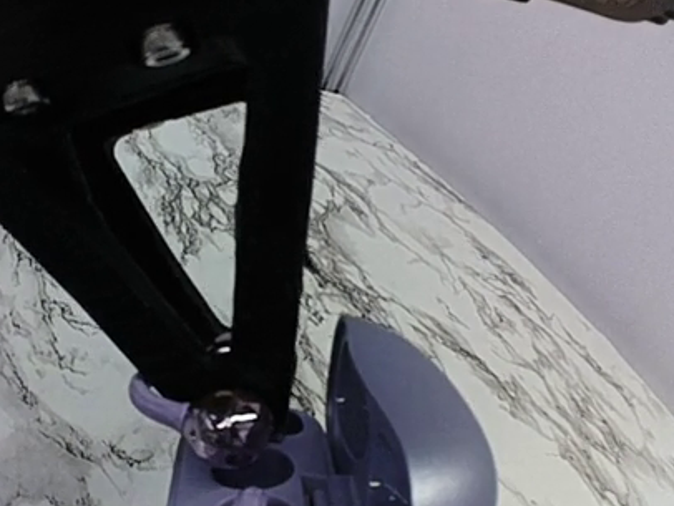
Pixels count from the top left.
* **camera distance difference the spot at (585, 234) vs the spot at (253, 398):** 20 in.
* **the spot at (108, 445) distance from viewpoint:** 8 in.
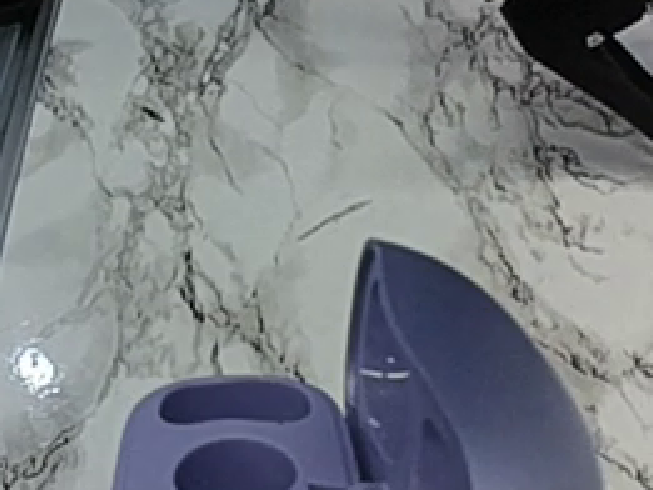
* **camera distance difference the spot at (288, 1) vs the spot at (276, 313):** 4 in.
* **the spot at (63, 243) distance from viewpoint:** 12 in.
